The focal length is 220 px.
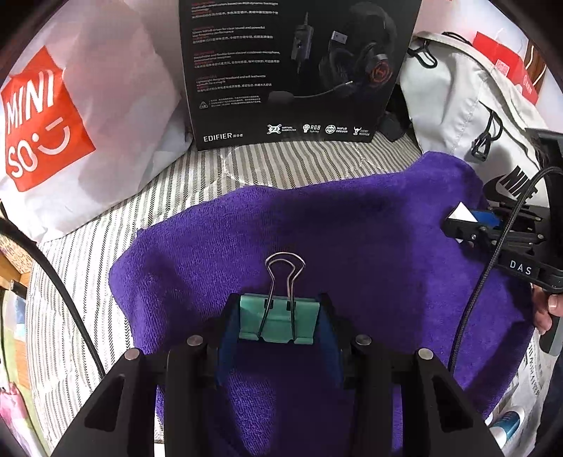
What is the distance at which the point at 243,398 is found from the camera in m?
0.098

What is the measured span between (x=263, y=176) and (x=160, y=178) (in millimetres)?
100

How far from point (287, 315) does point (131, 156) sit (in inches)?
6.35

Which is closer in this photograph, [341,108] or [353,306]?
[353,306]

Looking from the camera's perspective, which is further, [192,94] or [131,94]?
[192,94]

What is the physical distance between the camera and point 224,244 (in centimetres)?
12.3

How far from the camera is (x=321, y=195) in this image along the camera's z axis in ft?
0.439

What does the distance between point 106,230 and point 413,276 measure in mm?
261

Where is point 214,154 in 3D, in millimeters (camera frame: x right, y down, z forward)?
(-65, -90, 198)

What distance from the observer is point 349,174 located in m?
0.200

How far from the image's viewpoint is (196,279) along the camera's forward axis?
11.8 cm

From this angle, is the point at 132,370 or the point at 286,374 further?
the point at 286,374

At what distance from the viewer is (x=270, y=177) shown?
7.40 inches

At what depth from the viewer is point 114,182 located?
13.1 cm

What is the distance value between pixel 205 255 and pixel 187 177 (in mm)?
101

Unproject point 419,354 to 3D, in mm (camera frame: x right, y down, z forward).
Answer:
(53, 42, 61)

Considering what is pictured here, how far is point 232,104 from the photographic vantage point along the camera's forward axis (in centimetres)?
16.2
